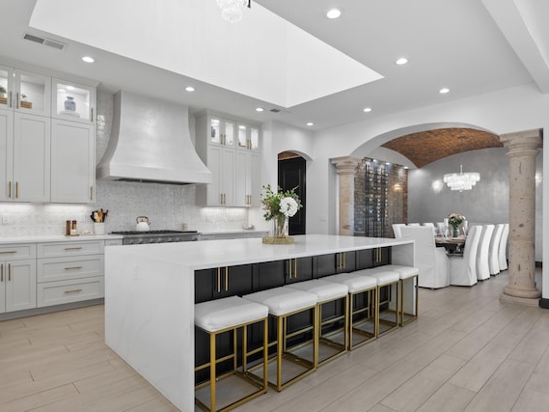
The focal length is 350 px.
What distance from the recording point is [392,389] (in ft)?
7.72

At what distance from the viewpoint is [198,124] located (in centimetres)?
613

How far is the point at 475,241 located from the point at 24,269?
6389 mm

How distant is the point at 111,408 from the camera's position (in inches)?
81.3

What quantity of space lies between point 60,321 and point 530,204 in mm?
5950

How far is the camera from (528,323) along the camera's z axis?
386 cm

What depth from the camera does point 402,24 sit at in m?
3.27

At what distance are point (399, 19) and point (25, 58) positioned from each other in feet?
13.3

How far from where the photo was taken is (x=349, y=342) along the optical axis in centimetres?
305

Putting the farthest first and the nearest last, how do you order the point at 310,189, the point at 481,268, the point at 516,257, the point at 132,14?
1. the point at 310,189
2. the point at 481,268
3. the point at 516,257
4. the point at 132,14

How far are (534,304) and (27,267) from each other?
245 inches

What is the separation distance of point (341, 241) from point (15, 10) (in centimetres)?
367

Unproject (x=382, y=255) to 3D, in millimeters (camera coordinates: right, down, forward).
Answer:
(1310, 598, 4272)

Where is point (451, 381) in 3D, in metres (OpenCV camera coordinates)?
(1.23, 1.23, 2.47)

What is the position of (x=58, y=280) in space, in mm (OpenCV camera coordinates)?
(-2588, 889, 4095)

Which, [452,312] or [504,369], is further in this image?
[452,312]

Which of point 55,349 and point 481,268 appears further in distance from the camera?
point 481,268

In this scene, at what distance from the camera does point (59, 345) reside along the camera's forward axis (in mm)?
3056

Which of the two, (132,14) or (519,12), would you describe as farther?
(132,14)

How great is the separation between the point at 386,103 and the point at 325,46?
130 cm

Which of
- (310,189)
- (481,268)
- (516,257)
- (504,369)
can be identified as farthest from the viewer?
(310,189)

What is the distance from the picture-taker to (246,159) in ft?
21.2

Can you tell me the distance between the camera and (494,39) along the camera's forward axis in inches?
140
